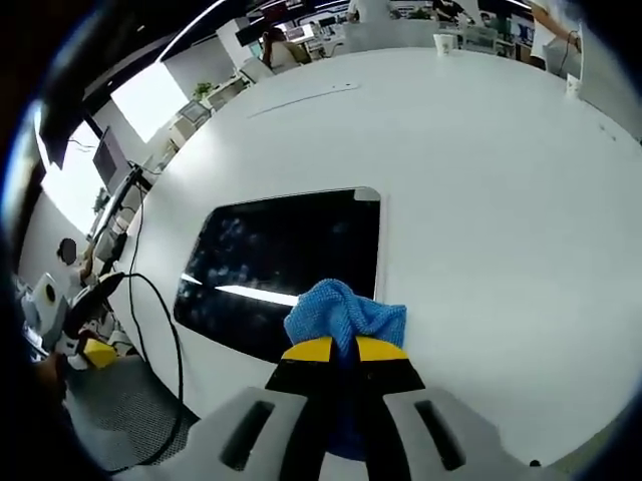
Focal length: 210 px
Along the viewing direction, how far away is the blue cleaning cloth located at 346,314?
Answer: approx. 112 millimeters
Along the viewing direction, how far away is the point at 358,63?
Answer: approx. 504 millimeters
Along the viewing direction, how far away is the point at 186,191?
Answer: approx. 348 millimeters
